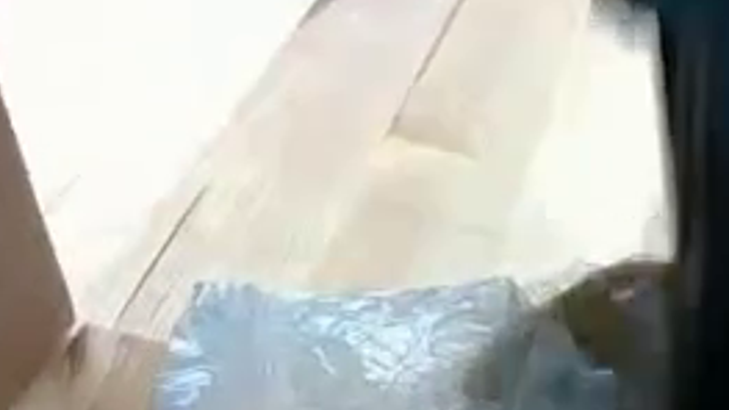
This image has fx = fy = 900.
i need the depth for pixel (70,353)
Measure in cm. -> That's 21.3 cm.
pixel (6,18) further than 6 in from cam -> yes
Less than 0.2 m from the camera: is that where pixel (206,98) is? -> no
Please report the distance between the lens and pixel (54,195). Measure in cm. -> Depth: 24.4 cm.
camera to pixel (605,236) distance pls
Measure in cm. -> The camera is 23.8 cm from pixel (605,236).
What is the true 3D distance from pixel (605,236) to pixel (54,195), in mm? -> Roughly 140 mm.
